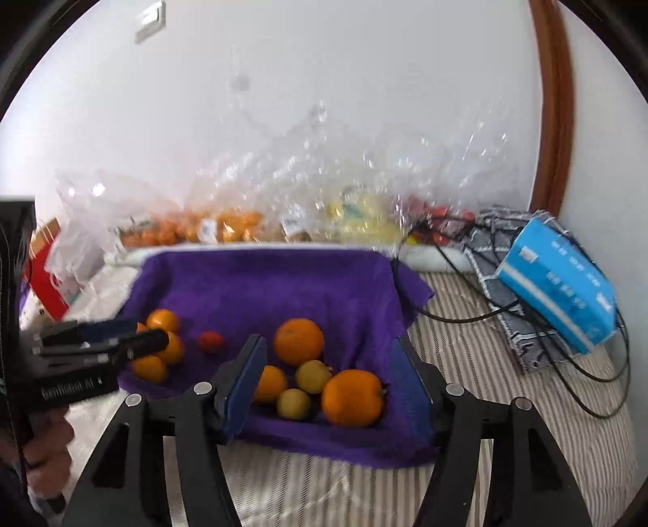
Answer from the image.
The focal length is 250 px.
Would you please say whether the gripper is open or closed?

Open

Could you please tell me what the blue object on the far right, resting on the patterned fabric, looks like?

A blue packet or box

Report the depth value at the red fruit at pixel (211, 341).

21.7 centimeters or so.

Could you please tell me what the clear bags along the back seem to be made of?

They seem to be made of thin, transparent plastic.

